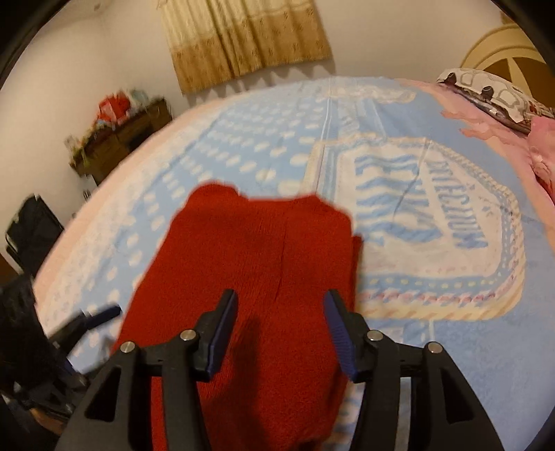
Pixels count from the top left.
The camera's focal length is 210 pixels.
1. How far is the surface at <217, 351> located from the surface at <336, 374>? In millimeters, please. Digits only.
75
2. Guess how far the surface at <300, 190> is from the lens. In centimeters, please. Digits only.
26.3
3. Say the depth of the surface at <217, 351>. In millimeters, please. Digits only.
72
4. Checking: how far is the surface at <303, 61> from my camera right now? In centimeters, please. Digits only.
140.5
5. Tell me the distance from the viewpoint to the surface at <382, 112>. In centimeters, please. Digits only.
39.4
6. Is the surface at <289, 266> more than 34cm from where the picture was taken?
No
